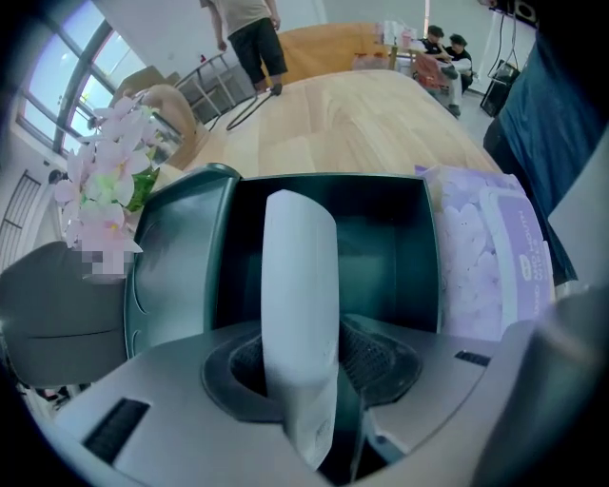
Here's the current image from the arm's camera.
white remote control in view	Yes.
the spot at pixel column 354, row 159 depth value	156 millimetres.
open dark green container position in the image	column 381, row 256
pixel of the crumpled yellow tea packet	Not in view.
